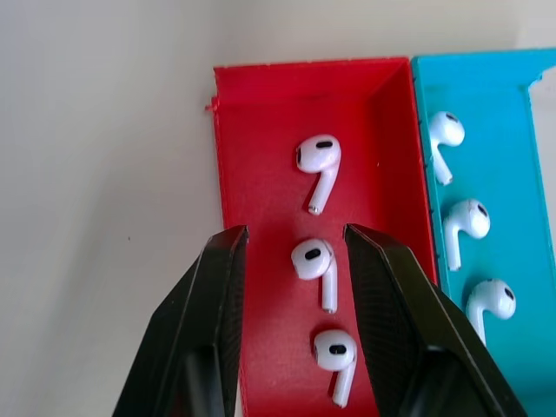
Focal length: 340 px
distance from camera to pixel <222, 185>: 15.1 cm.
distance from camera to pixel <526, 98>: 16.8 cm.
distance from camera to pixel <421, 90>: 13.7 cm.
